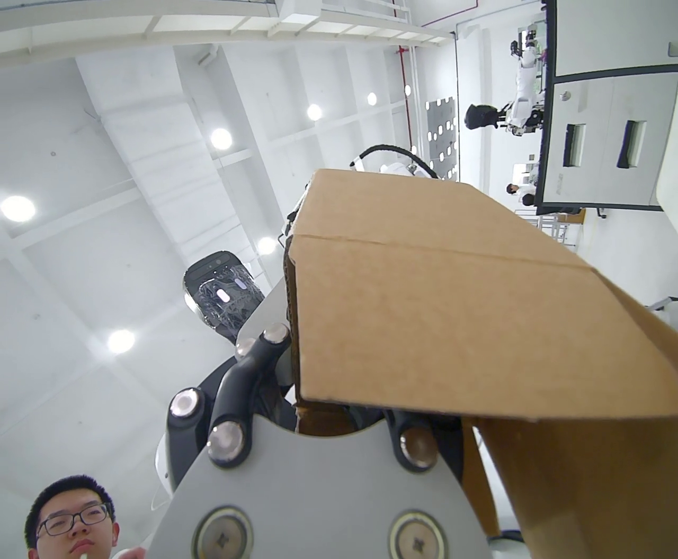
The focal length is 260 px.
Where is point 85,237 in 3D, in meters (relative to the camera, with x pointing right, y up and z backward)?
(-2.503, 0.362, -2.532)

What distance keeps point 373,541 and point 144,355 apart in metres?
3.833

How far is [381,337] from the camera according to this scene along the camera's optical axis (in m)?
0.064

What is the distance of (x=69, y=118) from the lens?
2340 millimetres

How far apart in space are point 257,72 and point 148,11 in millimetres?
1638

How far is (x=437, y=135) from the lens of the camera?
6.208 m

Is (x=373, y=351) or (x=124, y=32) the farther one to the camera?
(x=124, y=32)

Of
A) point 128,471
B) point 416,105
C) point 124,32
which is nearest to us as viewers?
point 124,32

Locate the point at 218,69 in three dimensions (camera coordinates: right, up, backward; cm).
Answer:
(-155.8, 288.7, -347.4)

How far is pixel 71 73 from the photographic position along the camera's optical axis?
7.541 ft

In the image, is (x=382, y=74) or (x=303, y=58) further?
(x=382, y=74)

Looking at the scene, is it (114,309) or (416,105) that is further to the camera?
(416,105)

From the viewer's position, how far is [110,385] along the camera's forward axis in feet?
9.286

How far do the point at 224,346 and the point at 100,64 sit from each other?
358.0cm

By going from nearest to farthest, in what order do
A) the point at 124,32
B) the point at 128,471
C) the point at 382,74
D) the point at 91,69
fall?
1. the point at 91,69
2. the point at 124,32
3. the point at 128,471
4. the point at 382,74

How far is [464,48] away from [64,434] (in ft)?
30.299

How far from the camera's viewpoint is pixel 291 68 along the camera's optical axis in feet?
13.781

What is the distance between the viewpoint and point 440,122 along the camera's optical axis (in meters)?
6.046

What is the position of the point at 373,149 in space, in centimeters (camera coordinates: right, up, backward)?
(5.5, 15.3, -31.4)

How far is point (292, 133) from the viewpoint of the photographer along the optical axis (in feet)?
14.224

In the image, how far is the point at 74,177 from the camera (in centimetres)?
243.1

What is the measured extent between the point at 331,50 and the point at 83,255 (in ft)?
17.368

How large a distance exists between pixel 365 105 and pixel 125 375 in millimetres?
6148
